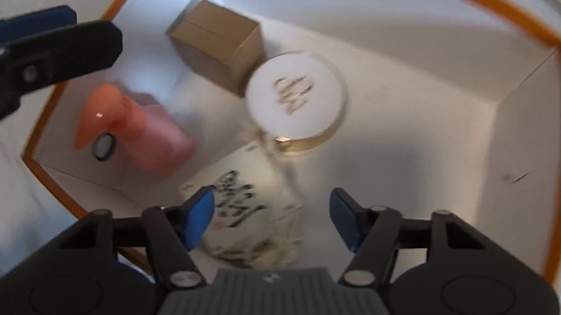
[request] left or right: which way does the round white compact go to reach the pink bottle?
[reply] left
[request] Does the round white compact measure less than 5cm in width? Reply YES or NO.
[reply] NO
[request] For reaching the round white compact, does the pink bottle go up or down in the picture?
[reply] up
